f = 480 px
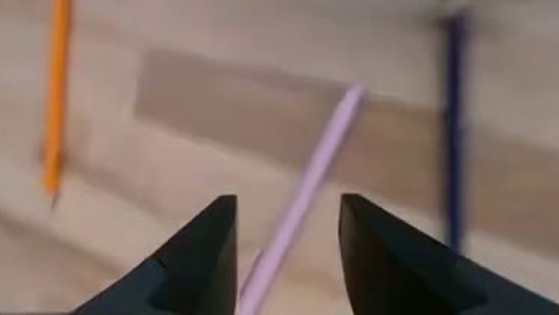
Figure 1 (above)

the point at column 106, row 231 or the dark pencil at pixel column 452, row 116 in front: The dark pencil at pixel column 452, row 116
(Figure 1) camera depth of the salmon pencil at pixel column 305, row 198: 23.1 centimeters
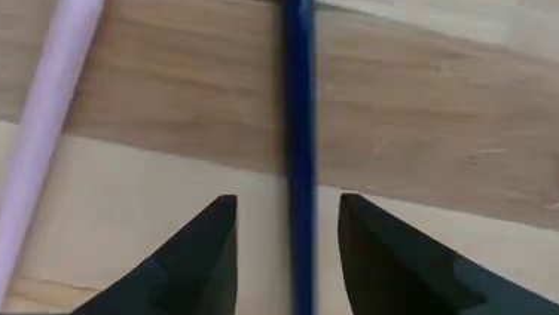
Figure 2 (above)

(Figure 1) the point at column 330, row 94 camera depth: 21.9 centimeters
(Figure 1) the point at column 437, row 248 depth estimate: 8.1 centimeters
